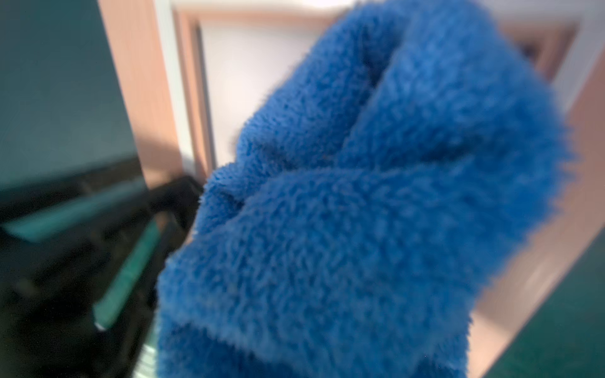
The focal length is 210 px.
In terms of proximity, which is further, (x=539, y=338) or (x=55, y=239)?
(x=539, y=338)

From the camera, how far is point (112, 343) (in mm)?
68

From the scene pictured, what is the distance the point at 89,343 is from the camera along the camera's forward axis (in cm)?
6.6

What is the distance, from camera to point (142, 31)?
69mm

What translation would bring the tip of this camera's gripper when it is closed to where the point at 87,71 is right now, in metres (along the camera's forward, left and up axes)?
(0.005, 0.102, 0.102)

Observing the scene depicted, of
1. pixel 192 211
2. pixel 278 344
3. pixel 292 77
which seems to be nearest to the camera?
pixel 278 344

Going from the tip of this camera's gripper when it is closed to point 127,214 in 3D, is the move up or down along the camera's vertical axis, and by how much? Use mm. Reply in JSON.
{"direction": "up", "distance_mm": 42}

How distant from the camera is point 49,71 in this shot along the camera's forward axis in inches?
4.15

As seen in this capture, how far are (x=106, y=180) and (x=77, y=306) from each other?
0.150 ft

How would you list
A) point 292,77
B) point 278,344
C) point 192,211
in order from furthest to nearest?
point 192,211, point 292,77, point 278,344

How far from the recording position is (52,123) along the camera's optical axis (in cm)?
11.9

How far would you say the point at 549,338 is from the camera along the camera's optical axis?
0.308ft

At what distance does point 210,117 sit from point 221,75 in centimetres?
1.6

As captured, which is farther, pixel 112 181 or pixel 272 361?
pixel 112 181

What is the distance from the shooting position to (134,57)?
7.2 centimetres

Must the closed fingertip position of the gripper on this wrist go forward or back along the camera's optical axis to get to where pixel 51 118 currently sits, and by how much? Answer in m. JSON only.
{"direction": "forward", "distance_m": 0.023}

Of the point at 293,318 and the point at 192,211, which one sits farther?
the point at 192,211

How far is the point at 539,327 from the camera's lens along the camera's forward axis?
92 mm

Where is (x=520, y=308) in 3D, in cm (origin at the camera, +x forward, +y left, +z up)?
(8.4, -8.8, -4.5)

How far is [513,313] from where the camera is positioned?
86 mm

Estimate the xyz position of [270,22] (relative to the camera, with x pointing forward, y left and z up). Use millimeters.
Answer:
(67, 10, 49)

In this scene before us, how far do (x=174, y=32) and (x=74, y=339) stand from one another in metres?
0.093

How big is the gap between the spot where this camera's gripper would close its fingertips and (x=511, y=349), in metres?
0.099

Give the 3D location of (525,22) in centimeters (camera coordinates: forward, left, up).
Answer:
(5.8, -6.2, 4.2)
